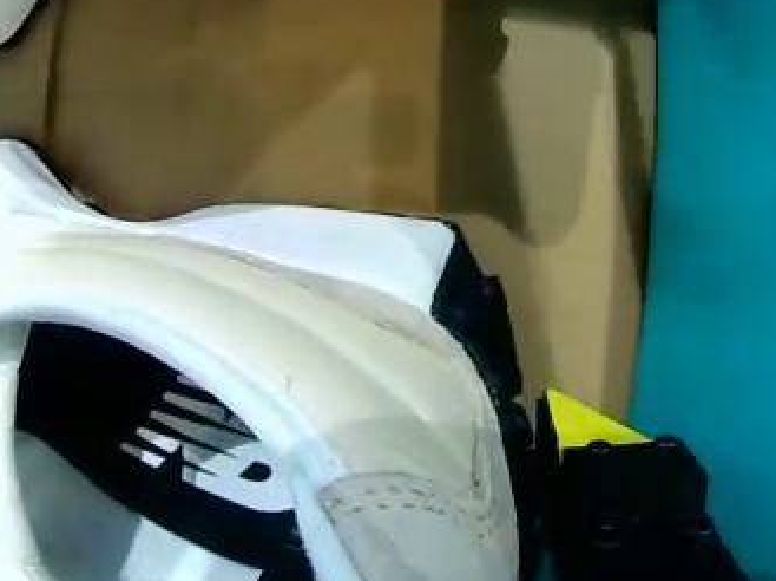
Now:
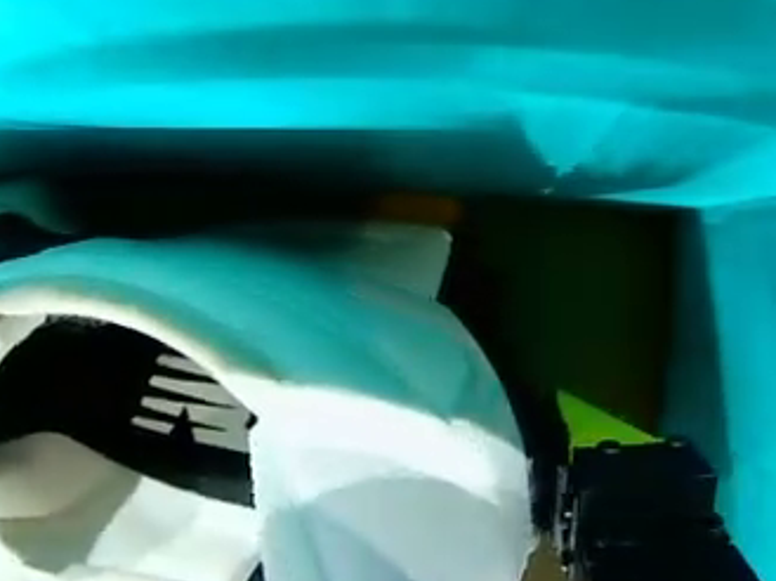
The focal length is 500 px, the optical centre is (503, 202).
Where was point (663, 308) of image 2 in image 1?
out of view
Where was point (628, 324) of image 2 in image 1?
out of view
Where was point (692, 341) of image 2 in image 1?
out of view
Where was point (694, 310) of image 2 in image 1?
out of view
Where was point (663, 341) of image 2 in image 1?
out of view
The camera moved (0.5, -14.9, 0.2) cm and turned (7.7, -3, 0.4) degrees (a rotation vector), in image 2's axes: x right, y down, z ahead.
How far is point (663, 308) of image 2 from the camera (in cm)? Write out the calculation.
In image 1: out of view, so can't triangulate
Estimated depth ~ 15.1 cm
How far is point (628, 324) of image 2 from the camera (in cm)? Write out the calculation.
In image 1: out of view, so can't triangulate
Estimated depth ~ 15.0 cm
